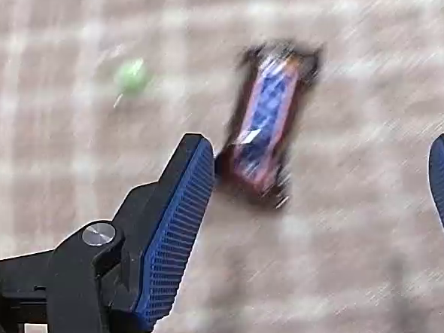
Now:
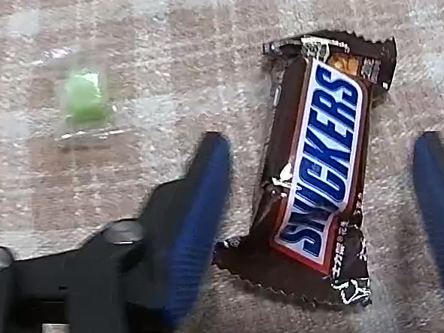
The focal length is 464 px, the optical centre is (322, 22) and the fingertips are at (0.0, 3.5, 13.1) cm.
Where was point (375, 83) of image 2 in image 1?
[306, 76]
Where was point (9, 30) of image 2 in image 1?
[82, 35]
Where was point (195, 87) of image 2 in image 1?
[198, 74]
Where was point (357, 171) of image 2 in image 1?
[283, 130]
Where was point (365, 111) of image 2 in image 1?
[293, 94]
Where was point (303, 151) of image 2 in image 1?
[251, 112]
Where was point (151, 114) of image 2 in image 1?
[171, 90]
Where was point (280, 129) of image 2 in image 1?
[241, 105]
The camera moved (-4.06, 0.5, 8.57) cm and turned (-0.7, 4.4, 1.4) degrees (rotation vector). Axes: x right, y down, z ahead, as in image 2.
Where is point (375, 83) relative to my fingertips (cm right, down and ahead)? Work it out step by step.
Match in image 1: (306, 76)
Lens distortion: small
Corrected for the turn = (306, 76) rotated by (0.7, -4.4, -1.4) degrees = (271, 71)
Disparity in x = 271 - 375 = -104 px
Pixels from centre = 271 - 322 = -51 px
Depth = (focal length * move right - pixels from centre * move ahead) / disparity = (464 * (-4.06) - (-51) * 8.57) / (-104) = (-1883.84 - (-437.07)) / (-104) = -1446.77 / (-104) = 13.9 cm
Right of the camera = (x - centre x) * depth / focal length = (375 - 322) * 13.9 / 464 = 1.6 cm
Down from the camera = (y - centre y) * depth / focal length = (83 - 22) * 13.9 / 464 = 1.8 cm
From the fingertips = (right, down, depth) - fingertips = (1.6, 1.8, 13.9) - (0.0, 3.5, 13.1) = (1.6, -1.7, 0.8) cm
Between the fingers? maybe
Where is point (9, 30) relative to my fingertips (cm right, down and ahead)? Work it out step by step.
Match in image 1: (82, 35)
Lens distortion: too large to triangulate
Estimated depth: about 13.5 cm
Right of the camera: about -10.9 cm
Down from the camera: about 0.3 cm
From the fingertips = (right, down, depth) - fingertips = (-10.9, 0.3, 13.5) - (0.0, 3.5, 13.1) = (-10.9, -3.2, 0.4) cm
Between the fingers? no
